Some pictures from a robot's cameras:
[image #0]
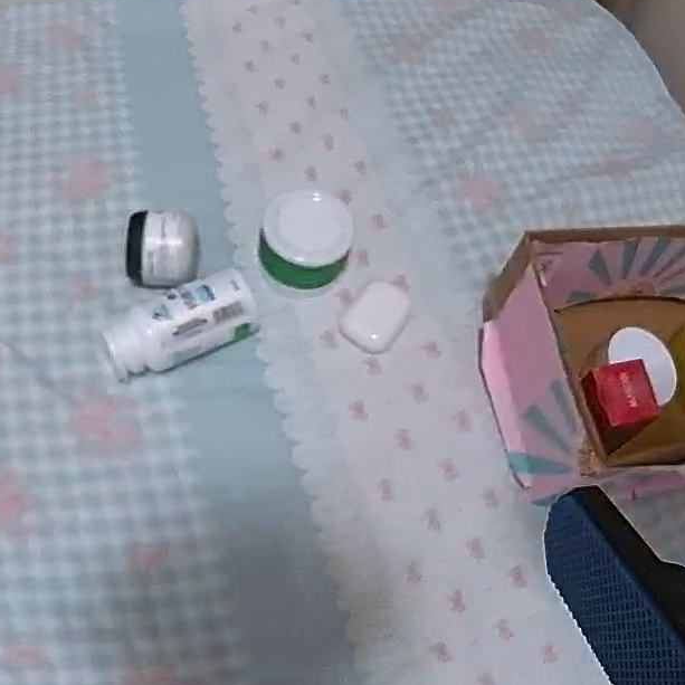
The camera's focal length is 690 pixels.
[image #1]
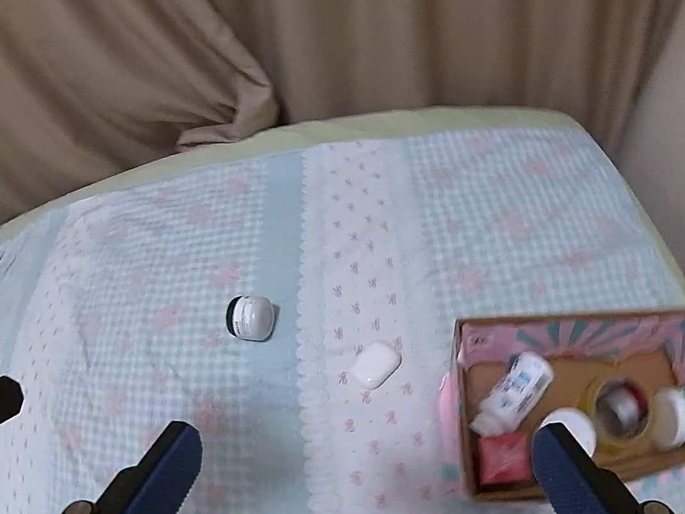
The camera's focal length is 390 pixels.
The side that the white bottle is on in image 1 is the right.
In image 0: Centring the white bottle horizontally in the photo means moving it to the right.
